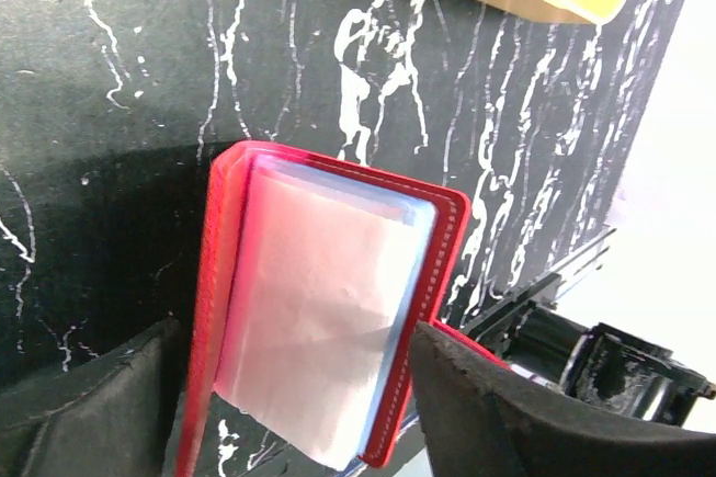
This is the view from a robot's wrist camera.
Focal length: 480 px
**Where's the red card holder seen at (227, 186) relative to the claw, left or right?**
Left.

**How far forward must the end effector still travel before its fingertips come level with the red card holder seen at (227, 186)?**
Approx. 1.4 centimeters.

